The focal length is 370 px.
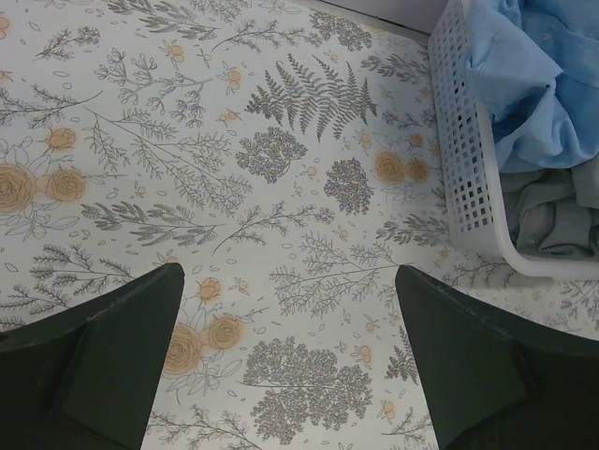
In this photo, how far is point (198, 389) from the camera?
0.300 m

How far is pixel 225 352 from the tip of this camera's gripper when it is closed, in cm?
19.4

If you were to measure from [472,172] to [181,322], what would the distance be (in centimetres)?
31.0

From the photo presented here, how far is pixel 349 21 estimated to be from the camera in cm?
43.4

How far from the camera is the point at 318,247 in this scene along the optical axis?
0.364 metres

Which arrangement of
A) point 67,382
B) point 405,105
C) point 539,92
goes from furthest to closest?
point 405,105 → point 539,92 → point 67,382

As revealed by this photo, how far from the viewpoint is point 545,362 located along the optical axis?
63 millimetres

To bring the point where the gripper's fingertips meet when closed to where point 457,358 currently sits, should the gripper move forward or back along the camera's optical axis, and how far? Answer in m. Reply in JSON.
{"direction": "back", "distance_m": 0.053}

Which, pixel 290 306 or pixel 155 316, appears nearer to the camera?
pixel 155 316

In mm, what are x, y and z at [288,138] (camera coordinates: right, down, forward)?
(-3, -92, 374)

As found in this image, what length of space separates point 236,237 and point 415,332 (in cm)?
22.9

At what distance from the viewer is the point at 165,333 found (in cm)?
13.0

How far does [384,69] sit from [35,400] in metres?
0.462

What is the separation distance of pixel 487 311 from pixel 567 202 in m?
0.319

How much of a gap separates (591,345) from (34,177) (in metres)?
0.343

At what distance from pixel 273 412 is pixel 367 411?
3.75 inches

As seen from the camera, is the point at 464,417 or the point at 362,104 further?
the point at 362,104

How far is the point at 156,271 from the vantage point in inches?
5.22

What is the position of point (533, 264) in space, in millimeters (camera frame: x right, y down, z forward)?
(211, 32, 317)

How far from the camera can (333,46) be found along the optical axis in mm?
417

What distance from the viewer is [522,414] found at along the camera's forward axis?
0.069 m

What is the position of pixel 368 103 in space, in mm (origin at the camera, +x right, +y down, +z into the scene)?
(87, -143, 420)

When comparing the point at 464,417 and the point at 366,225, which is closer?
the point at 464,417

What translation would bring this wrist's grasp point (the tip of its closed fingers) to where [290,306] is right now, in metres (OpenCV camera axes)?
(0.000, 0.054, 0.193)

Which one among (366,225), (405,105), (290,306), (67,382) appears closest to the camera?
(67,382)

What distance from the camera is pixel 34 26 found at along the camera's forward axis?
1.001 ft

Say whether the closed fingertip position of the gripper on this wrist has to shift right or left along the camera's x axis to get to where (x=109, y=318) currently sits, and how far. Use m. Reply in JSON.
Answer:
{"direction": "left", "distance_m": 0.045}
